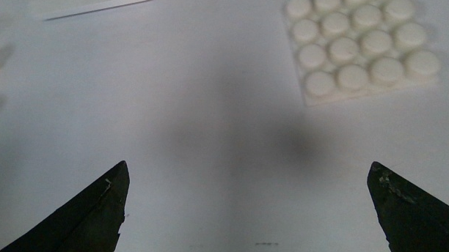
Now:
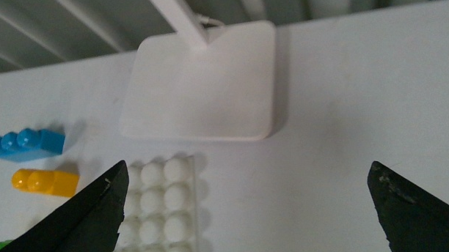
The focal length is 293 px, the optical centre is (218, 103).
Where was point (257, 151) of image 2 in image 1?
[149, 8]
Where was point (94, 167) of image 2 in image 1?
[7, 50]
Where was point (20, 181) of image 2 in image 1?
out of view
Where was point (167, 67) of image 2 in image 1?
out of view
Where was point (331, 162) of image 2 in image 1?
[205, 4]
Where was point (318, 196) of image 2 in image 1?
[194, 28]
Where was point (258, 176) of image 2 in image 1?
[150, 24]
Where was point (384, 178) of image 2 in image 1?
on the gripper
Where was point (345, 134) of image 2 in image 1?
out of view
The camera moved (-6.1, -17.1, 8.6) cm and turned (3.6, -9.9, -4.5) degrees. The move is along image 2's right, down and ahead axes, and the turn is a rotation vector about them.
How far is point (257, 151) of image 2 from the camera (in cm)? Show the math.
Match in image 1: (149, 8)
Lens distortion: small
With the camera's turn undone = (149, 8) rotated by (-3.6, 9.9, 4.5) degrees = (208, 27)
Parallax in y = 27 - 151 = -124 px
Pixels from centre = 27 - 103 = -76 px
Depth = (focal length * move down - pixels from centre * move ahead) / parallax = (293 * (-17.1) - (-76) * 8.6) / (-124) = (-5010.3 - (-653.6)) / (-124) = -4356.7 / (-124) = 35.1 cm
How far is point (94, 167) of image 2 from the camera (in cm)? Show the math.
Match in image 1: (7, 50)
Lens distortion: small
With the camera's turn undone = (7, 50) rotated by (-3.6, 9.9, 4.5) degrees = (81, 60)
Parallax in y = 60 - 167 = -107 px
Pixels from centre = 60 - 103 = -43 px
Depth = (focal length * move down - pixels from centre * move ahead) / parallax = (293 * (-17.1) - (-43) * 8.6) / (-107) = (-5010.3 - (-369.8)) / (-107) = -4640.5 / (-107) = 43.4 cm
